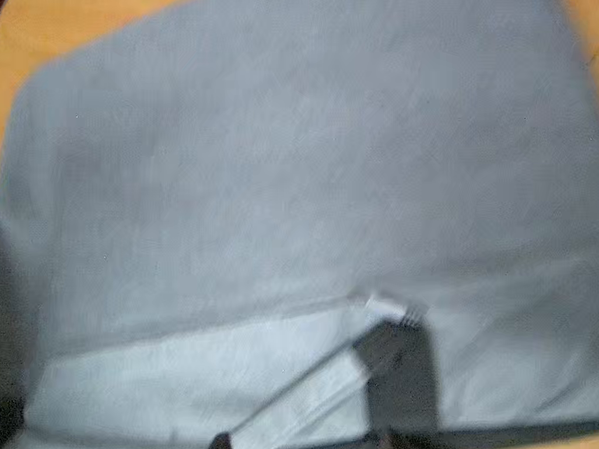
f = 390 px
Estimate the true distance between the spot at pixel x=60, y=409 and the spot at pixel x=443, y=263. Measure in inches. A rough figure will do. Straight line: 10 inches.
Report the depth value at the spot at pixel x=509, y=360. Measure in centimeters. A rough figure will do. It's 19 centimeters away.
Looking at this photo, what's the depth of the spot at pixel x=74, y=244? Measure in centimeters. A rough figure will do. That's 28 centimeters.
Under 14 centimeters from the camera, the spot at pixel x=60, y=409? nope
